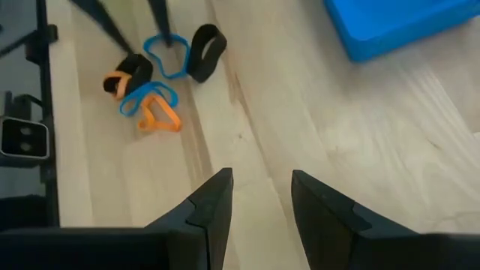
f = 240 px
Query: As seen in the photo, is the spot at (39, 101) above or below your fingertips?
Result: above
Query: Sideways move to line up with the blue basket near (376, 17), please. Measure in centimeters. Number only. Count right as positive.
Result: 10.1
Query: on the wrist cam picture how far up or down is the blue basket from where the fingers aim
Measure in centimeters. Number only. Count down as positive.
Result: -7.8
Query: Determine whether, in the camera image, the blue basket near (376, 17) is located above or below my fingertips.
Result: above
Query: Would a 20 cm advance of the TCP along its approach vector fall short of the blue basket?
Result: nope
